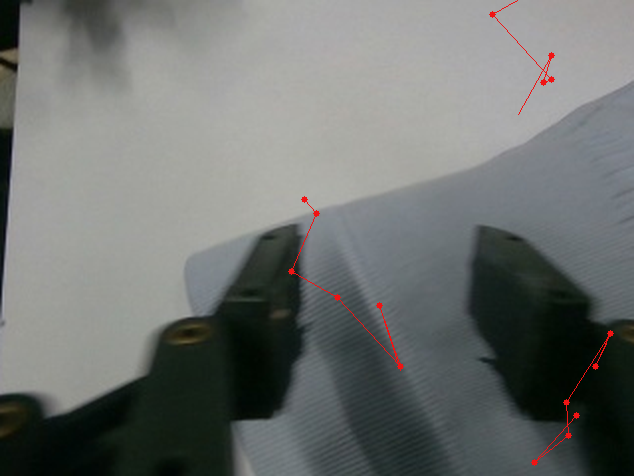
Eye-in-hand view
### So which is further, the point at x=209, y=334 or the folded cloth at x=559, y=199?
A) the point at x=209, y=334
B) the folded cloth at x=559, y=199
B

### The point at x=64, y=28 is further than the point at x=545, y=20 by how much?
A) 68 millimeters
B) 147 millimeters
A

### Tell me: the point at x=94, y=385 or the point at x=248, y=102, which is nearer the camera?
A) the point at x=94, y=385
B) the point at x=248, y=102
A

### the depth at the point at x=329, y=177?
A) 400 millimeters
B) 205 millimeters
B

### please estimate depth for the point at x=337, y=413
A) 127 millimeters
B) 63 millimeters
A

